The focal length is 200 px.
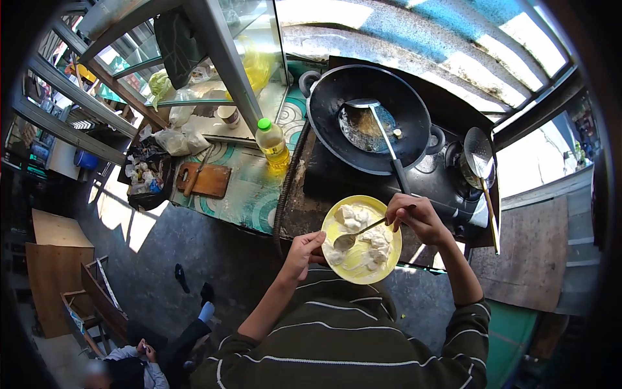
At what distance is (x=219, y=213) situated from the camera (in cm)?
64.5

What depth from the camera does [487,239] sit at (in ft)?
1.730

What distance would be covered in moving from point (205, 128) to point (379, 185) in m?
0.654

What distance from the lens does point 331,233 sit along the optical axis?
39.3cm

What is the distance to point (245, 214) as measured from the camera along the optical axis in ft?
2.113

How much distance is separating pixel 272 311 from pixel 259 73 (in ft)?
1.838

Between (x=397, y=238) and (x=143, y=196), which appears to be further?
(x=143, y=196)

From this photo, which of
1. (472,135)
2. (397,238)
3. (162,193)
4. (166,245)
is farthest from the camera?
(166,245)

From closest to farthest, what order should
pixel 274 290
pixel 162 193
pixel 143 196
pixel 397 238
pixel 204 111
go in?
pixel 274 290 → pixel 397 238 → pixel 143 196 → pixel 162 193 → pixel 204 111

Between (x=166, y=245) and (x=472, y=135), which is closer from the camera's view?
(x=472, y=135)

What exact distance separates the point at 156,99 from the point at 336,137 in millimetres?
609

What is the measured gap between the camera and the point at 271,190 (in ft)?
2.150

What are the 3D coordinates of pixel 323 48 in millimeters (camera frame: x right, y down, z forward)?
(67, -496, 511)

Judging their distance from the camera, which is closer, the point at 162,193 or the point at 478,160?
the point at 478,160

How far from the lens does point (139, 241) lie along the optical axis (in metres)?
1.357

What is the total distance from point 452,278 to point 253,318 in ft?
1.279

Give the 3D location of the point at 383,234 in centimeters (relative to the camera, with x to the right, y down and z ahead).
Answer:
(17.3, 7.2, 39.8)

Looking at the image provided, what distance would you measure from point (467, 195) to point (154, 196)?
110.5 cm

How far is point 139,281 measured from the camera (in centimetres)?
128.1

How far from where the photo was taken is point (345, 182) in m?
0.582

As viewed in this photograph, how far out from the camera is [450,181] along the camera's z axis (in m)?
0.549

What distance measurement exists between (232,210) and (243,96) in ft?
1.265

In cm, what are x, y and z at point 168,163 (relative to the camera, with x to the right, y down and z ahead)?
(-48.4, -13.2, 58.8)
